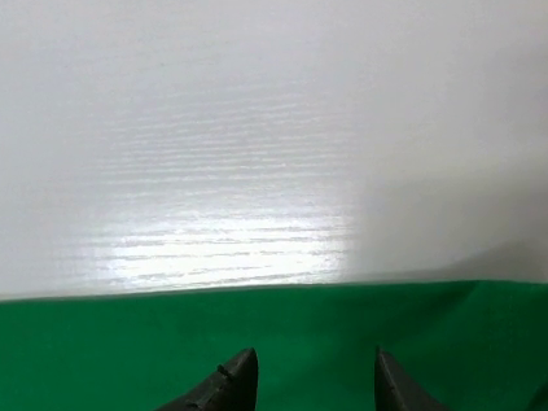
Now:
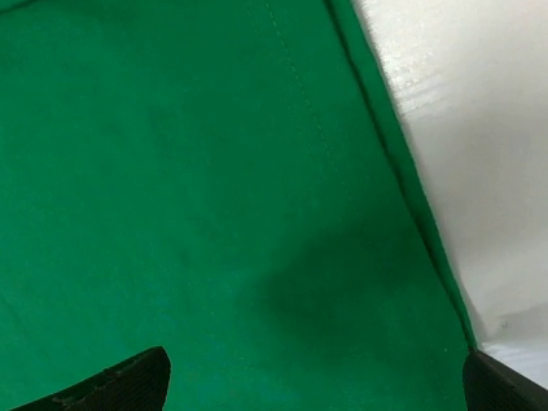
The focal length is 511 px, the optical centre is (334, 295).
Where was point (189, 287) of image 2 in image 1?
out of view
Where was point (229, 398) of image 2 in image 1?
out of view
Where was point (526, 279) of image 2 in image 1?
out of view
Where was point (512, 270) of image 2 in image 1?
out of view
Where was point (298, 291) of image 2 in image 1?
out of view
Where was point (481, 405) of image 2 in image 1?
on the gripper
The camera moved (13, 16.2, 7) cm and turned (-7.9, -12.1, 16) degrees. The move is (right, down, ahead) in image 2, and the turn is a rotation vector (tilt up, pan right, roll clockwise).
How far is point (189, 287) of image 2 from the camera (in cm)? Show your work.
In image 1: out of view, so can't triangulate
Depth by eye ≈ 18.3 cm
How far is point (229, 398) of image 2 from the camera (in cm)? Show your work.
In image 1: out of view, so can't triangulate
Depth by eye ≈ 19.9 cm
